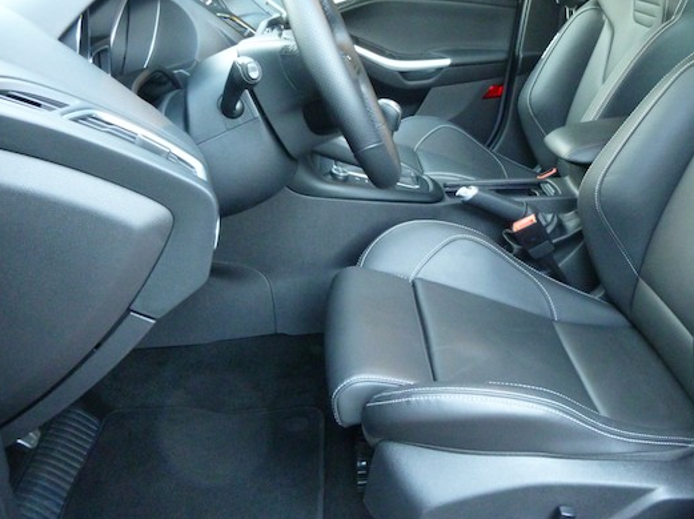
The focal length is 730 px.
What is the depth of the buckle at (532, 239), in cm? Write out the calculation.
Edges: (522, 217), (543, 258)
Physical span ≈ 8.3 cm
Span in the image = √((543 - 522)² + (258 - 217)²) = 46 px
Distance = focal length × physical span / span in the image = 730 × 8.3 / 46 = 131.7 cm
